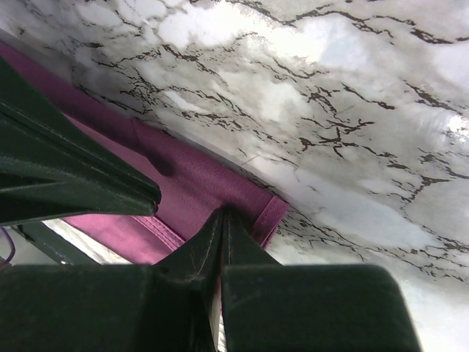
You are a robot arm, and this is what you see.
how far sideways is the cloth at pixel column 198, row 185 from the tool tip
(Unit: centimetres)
1.3 cm to the left
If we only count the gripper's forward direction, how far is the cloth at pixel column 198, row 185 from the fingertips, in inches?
0.3 in
